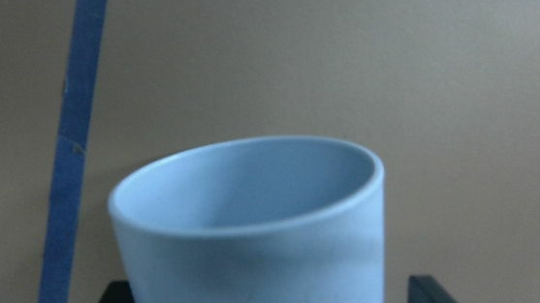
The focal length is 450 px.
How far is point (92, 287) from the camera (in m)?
0.162
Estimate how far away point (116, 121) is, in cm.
16.0
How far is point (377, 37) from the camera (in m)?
0.189
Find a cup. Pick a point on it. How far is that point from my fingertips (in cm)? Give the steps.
Where the fingertips would meet: at (268, 289), depth ≈ 16.0 cm
Cup: at (250, 237), depth ≈ 12.4 cm
Ahead = object depth - fingertip depth = 12.4 - 16.0 = -3.6 cm
Right of the fingertips ≈ -0.8 cm
Down from the fingertips ≈ -2.7 cm
Total distance = √(ahead² + right² + down²) = √((-3.6)² + (-0.8)² + (-2.7)²) = 4.6 cm
